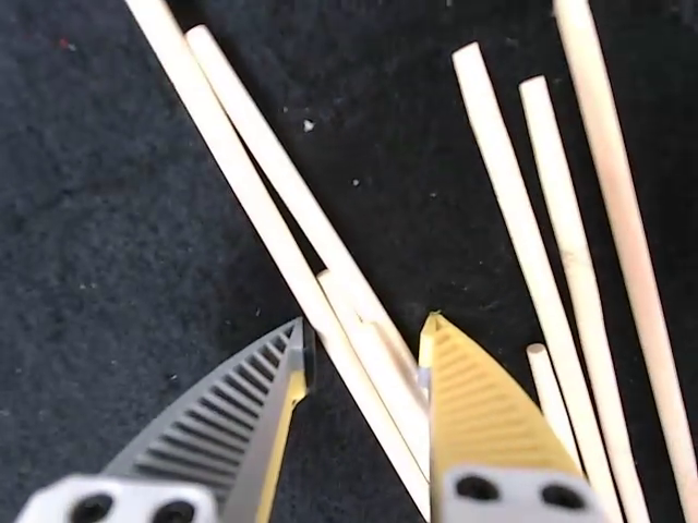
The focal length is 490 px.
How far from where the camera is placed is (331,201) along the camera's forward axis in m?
0.103

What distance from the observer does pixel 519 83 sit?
0.095m

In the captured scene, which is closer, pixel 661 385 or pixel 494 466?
pixel 494 466

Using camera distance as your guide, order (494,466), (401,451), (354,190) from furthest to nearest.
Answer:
(401,451) → (354,190) → (494,466)

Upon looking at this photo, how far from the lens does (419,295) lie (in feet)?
0.362

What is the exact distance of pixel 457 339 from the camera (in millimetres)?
111

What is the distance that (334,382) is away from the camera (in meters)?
0.118

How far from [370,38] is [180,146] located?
0.043 metres

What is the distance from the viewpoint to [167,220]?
0.105 m

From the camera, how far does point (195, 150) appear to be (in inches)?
3.94

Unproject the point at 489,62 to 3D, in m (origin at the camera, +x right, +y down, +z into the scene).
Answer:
(0.027, -0.038, 0.094)

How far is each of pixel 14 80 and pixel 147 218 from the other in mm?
36

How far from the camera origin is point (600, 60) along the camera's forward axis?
0.304 ft

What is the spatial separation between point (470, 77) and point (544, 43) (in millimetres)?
15

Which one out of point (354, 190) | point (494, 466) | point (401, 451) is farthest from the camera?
point (401, 451)

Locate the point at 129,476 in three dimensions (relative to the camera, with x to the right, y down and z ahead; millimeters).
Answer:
(-34, 34, 77)

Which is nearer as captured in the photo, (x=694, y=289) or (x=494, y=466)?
(x=494, y=466)

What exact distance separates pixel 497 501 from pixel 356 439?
56 millimetres

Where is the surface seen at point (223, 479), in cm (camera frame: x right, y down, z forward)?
(-2.0, 3.5, 7.9)

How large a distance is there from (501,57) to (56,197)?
0.094 m

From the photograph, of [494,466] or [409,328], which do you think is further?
[409,328]

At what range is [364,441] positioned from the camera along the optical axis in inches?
4.90

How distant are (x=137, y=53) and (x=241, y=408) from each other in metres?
0.070
